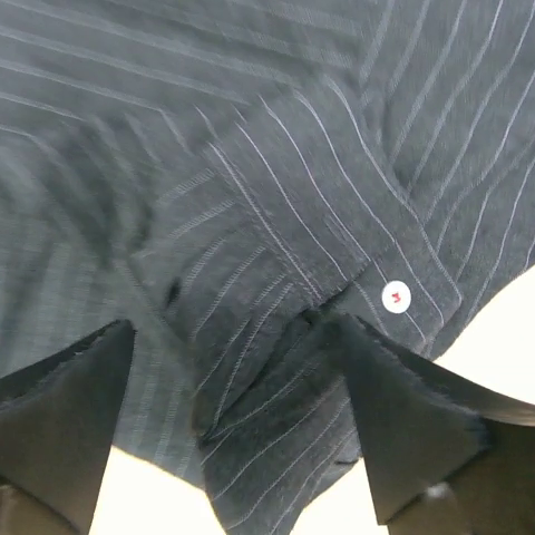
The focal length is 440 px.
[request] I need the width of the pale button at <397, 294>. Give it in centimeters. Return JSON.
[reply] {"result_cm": 1.1}
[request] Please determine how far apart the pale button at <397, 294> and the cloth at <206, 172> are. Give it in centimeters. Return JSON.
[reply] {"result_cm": 8.7}
